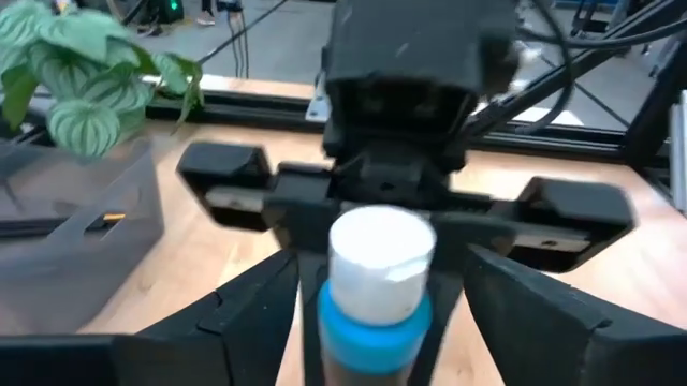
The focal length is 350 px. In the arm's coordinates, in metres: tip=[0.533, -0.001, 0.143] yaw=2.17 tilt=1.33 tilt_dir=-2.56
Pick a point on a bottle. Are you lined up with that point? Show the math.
Bottle: at (378, 281)
Spot straight below the gripper: (378, 257)
Gap right in the picture ≈ -0.003 m
Gap up in the picture ≈ -0.024 m
Picture right, in the arm's axes = (cos(yaw), sin(yaw)) = (cos(2.17), sin(2.17)) = (-0.564, 0.826)
Picture up, in the arm's axes = (-sin(yaw), cos(yaw)) = (-0.826, -0.564)
Move = gap right × picture right + gap up × picture up = -0.003 × (-0.564, 0.826) + (-0.024) × (-0.826, -0.564) = (0.022, 0.011) m
Target = tip + move = (0.533, -0.001) + (0.022, 0.011) = (0.555, 0.010) m
Distance to move = √(0.022² + 0.011²) = 0.025 m
Lined up (within 0.02 m)? 0.025 ≥ 0.02, so no
